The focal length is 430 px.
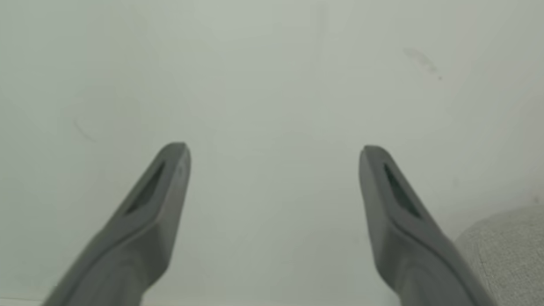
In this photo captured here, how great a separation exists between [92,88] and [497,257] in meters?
0.474

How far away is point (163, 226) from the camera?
0.088 metres

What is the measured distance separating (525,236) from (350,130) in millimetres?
219

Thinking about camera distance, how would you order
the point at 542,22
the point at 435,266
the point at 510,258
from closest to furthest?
the point at 435,266 < the point at 510,258 < the point at 542,22

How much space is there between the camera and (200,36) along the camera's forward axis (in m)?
0.477

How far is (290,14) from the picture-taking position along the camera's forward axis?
450 millimetres

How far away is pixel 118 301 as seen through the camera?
7.4 cm

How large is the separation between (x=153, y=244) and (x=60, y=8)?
1.643 feet

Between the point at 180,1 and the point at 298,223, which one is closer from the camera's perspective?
the point at 180,1

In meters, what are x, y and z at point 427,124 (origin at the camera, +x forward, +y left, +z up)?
(0.478, -0.175, 0.033)

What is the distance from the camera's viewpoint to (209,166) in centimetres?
55.1

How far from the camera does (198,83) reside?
0.503m

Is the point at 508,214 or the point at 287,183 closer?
the point at 508,214

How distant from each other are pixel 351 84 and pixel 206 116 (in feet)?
0.589

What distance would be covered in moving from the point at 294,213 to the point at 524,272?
0.301 meters

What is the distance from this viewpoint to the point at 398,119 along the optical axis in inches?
18.95

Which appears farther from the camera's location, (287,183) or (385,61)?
(287,183)

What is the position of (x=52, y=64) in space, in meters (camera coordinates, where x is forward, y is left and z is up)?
(0.525, 0.273, 0.110)

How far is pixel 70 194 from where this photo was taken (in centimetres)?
60.9

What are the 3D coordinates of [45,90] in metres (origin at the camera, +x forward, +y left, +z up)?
(0.542, 0.290, 0.080)

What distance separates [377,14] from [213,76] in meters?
0.197

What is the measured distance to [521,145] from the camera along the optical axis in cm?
47.1

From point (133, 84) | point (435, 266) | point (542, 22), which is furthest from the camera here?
point (133, 84)
